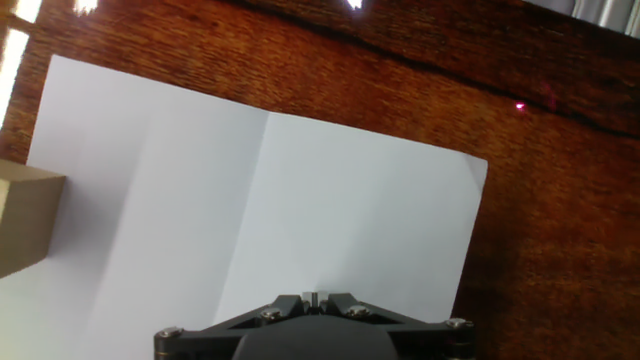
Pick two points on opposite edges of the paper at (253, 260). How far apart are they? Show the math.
Real size: about 27.4 cm
Edges: (58, 214), (451, 307)
Apparent size = sqrt((451 - 58)^2 + (307 - 214)^2) = 404 px
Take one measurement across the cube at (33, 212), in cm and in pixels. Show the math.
Real size: about 6.2 cm
Edges: (33, 167), (33, 264)
Apparent size = 264 - 167 = 97 px
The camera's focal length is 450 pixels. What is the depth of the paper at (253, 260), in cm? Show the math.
Depth = focal length * real size / apparent size = 450 * 27.4 / 404 = 30.5 cm
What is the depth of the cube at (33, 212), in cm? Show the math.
Depth = focal length * real size / apparent size = 450 * 6.2 / 97 = 28.8 cm
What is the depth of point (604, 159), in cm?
31.1
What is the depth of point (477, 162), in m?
0.309
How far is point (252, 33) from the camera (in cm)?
30.5
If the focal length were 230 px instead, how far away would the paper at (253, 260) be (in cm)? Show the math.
Depth = focal length * real size / apparent size = 230 * 27.4 / 404 = 15.6 cm
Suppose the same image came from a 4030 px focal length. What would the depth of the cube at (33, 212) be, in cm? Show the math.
Depth = focal length * real size / apparent size = 4030 * 6.2 / 97 = 257.6 cm
